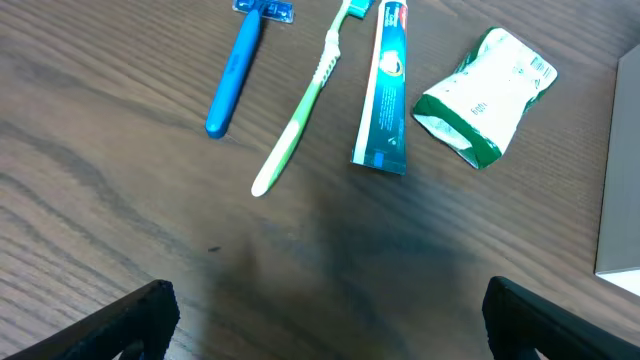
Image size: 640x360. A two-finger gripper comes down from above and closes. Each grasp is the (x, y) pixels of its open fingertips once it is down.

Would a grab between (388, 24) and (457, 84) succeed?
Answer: No

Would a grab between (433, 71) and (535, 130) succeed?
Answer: Yes

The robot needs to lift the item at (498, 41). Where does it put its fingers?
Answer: [[434, 70], [525, 138]]

